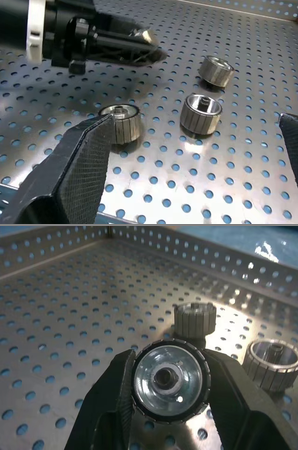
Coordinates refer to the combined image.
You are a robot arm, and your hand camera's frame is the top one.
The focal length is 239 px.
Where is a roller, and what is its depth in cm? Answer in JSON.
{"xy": [123, 122], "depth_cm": 19.0}
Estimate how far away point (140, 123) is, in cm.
20.6
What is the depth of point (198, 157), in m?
0.210
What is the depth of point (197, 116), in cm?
21.0
